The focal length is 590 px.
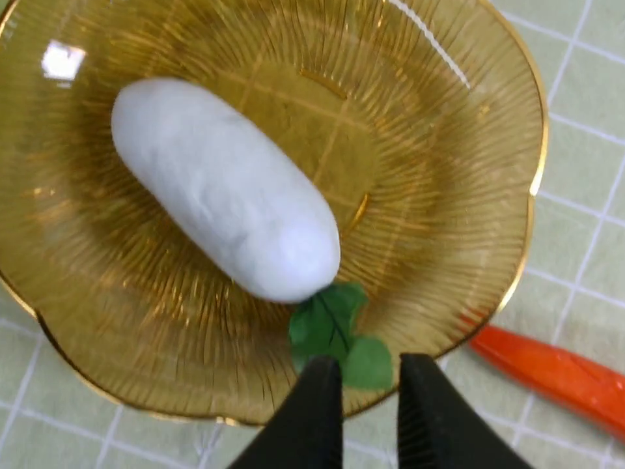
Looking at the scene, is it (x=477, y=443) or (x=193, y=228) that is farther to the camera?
(x=193, y=228)

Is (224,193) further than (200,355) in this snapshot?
No

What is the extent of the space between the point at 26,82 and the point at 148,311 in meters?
0.114

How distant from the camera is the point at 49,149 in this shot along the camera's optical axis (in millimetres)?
280

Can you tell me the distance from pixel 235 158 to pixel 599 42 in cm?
19.7

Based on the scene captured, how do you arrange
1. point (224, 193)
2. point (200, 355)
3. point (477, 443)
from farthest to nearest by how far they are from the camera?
point (200, 355)
point (224, 193)
point (477, 443)

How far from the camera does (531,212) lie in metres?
0.262

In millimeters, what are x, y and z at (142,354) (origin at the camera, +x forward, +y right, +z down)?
(273, -77, 54)

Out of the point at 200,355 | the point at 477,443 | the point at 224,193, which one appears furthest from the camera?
the point at 200,355

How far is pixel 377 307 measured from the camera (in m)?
0.286

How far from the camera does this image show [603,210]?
0.295 meters

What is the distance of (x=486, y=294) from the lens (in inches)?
10.37

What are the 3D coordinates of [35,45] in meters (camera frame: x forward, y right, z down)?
(0.264, -0.118, -0.081)

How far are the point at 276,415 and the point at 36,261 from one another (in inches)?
8.39

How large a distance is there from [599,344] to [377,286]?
0.119 meters

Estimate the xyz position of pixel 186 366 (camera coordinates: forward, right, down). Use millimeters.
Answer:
(275, -58, 61)

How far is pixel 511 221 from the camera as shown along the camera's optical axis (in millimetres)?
267

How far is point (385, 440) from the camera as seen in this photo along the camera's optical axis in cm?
29.5

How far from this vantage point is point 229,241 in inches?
10.02

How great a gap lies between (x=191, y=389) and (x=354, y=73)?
169mm

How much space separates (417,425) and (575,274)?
0.233 meters

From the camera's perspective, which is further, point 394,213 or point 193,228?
point 394,213

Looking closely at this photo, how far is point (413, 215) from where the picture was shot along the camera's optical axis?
294mm
